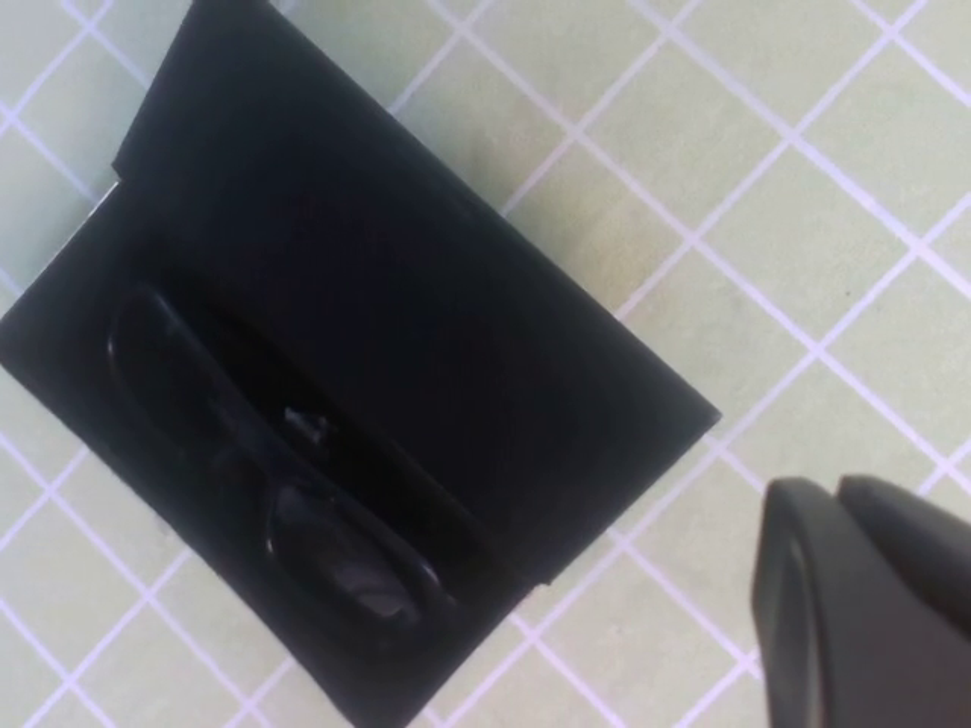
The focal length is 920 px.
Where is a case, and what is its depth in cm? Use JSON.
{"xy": [408, 272], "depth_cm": 23.9}
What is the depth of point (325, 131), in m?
0.24
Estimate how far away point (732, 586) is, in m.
0.29
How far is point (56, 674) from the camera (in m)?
0.30
